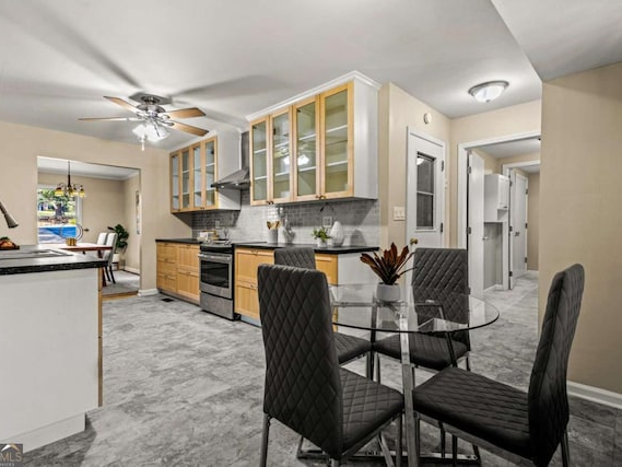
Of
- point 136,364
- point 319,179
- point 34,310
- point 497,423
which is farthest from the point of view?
point 319,179

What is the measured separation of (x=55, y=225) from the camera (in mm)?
7706

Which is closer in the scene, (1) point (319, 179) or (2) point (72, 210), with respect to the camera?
(1) point (319, 179)

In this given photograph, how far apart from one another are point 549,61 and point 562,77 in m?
0.30

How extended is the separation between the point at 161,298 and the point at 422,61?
488cm

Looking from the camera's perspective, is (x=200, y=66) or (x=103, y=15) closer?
(x=103, y=15)

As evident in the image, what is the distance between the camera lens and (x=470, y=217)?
4.24m

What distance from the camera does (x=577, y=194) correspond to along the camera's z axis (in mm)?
2257

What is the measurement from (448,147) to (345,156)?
1696mm

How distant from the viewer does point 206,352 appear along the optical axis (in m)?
2.98

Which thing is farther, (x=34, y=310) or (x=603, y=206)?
(x=603, y=206)

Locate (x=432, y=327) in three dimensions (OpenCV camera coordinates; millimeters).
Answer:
(493, 383, 1361)

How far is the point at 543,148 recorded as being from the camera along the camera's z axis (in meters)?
2.38

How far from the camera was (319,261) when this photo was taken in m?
3.12

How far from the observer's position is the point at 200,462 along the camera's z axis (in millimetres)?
1567

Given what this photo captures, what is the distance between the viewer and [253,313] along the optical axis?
3748mm

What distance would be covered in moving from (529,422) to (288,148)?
3.25m

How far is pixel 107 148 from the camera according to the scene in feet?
16.6

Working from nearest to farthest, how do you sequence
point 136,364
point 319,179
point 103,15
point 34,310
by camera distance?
point 34,310 → point 103,15 → point 136,364 → point 319,179

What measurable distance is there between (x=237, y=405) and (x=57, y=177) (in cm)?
822

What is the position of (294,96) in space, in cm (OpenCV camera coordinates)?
(-18, -146, 353)

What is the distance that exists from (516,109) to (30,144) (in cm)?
604

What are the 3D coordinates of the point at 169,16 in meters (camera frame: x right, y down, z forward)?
(-0.92, -1.41, 2.14)
